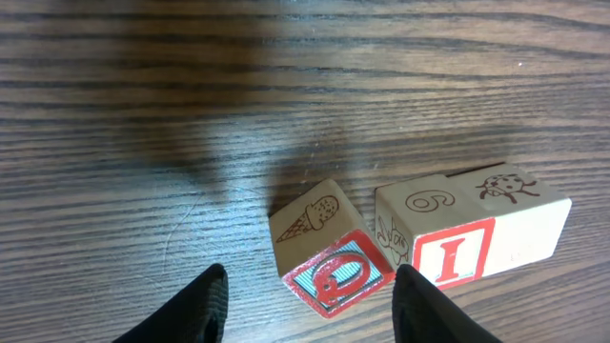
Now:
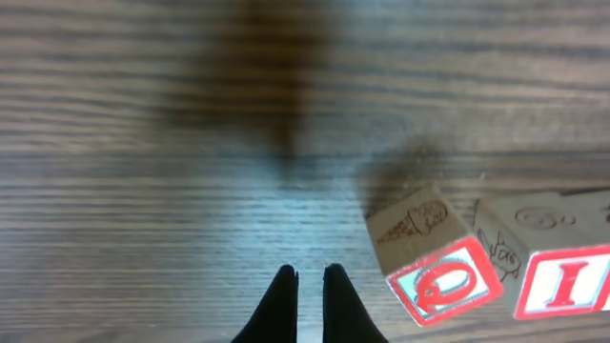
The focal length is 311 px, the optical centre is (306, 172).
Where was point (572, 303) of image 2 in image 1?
[456, 275]
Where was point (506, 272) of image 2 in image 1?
[400, 255]
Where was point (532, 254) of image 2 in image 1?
[415, 238]
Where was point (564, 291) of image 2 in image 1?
[448, 266]
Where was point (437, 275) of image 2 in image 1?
[333, 268]
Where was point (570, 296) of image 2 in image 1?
[454, 270]
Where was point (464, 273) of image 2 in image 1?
[357, 263]
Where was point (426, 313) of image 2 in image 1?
[328, 306]
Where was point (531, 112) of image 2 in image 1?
[411, 103]
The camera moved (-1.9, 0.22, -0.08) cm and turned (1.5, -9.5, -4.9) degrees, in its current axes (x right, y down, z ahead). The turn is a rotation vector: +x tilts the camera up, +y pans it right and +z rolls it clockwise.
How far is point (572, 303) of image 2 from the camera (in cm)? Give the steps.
In image 1: (456, 275)
Lens distortion: small
Corrected for the turn = (456, 275) rotated by (-1.5, 9.5, 4.9) degrees = (516, 311)
Shift in x = 516 − 572 = -56 px
Pixels from centre = 516 − 306 = 210 px
Depth = (focal length × move right − pixels from centre × move ahead) ÷ shift = (311 × (-1.9) − 210 × (-0.08)) ÷ (-56) = (-590.9 − (-16.8)) ÷ (-56) = -574.1 ÷ (-56) = 10.3 cm
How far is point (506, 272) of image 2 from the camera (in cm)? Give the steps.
In image 1: (400, 255)
Lens distortion: small
Corrected for the turn = (400, 255) rotated by (-1.5, 9.5, 4.9) degrees = (452, 280)
Shift in x = 452 − 506 = -54 px
Pixels from centre = 452 − 306 = 146 px
Depth = (focal length × move right − pixels from centre × move ahead) ÷ shift = (311 × (-1.9) − 146 × (-0.08)) ÷ (-54) = (-590.9 − (-11.68)) ÷ (-54) = -579.22 ÷ (-54) = 10.7 cm
